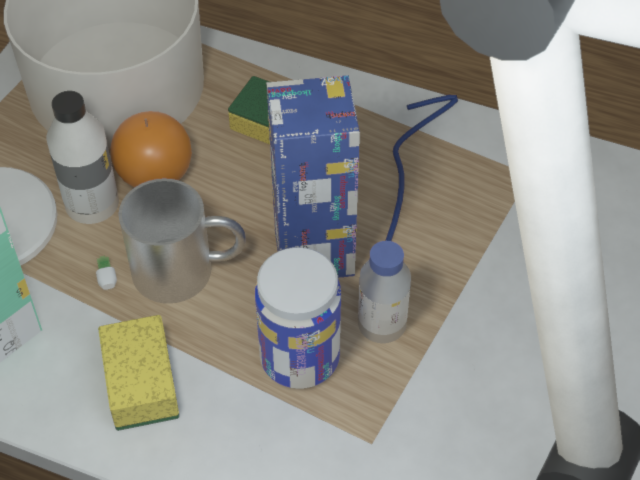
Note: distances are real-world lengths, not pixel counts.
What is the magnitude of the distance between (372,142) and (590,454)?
54.6 cm

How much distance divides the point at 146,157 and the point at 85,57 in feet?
0.749

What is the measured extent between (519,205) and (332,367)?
46.4cm

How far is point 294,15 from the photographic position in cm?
251.1

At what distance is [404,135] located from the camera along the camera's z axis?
4.274 feet

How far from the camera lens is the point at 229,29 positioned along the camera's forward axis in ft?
8.160

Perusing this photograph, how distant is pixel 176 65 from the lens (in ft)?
4.111

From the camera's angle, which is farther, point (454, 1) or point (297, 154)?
point (297, 154)

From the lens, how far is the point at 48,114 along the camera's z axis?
1.285m

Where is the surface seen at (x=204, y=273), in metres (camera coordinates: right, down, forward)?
(-0.111, 0.032, 1.179)

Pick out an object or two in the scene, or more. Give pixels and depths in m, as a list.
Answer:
- box [315, 167]: 1.061 m

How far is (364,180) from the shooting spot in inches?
50.15

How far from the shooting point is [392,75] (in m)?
2.408

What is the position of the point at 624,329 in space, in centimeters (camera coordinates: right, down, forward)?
(28.9, 8.5, 116.3)

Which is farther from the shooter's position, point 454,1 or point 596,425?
point 596,425

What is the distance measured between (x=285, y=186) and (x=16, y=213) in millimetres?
316

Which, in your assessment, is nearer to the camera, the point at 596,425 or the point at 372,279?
the point at 596,425

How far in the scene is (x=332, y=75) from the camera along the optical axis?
4.481 ft
